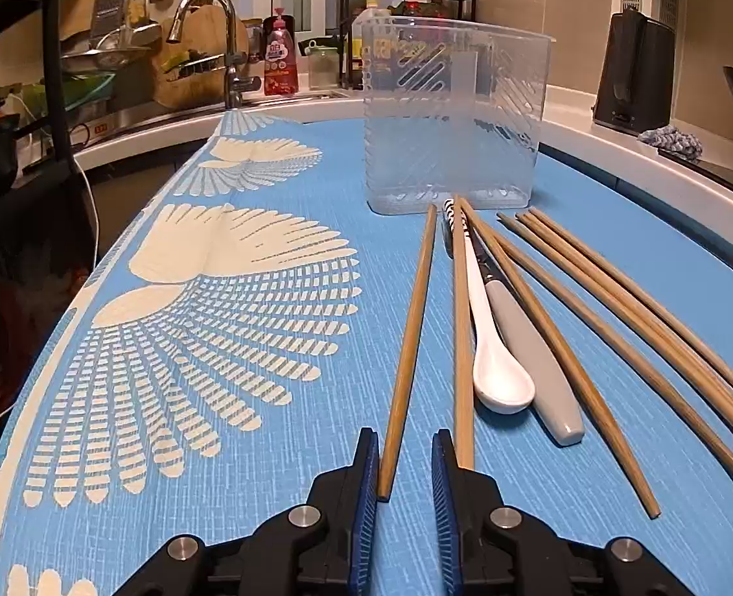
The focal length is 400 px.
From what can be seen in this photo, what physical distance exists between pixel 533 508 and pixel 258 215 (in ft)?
0.92

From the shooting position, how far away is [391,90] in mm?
265

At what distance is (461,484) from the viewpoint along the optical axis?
85 millimetres

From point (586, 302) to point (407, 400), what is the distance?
0.397ft

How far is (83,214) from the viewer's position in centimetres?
63.7

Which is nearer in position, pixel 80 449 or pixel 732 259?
pixel 80 449

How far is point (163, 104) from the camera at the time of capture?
1.02 m

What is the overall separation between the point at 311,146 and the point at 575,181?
34.3 cm

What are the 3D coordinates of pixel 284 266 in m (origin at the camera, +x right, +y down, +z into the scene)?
(-0.049, -0.019, 0.236)

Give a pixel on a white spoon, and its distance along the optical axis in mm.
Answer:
(497, 341), 160 mm

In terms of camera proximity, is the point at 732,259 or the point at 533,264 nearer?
the point at 533,264

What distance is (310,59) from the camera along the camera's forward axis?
3.530 ft

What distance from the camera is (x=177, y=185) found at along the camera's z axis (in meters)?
0.36

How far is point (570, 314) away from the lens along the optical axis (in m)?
0.18

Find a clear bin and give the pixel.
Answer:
(452, 113)

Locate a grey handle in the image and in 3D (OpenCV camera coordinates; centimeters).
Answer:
(536,360), at (6.8, 2.4, 14.8)

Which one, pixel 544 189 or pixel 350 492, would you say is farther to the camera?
pixel 544 189

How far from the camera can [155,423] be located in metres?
0.13

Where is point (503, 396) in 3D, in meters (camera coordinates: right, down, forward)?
(0.048, 0.034, 0.130)

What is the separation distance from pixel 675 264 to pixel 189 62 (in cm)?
112.1
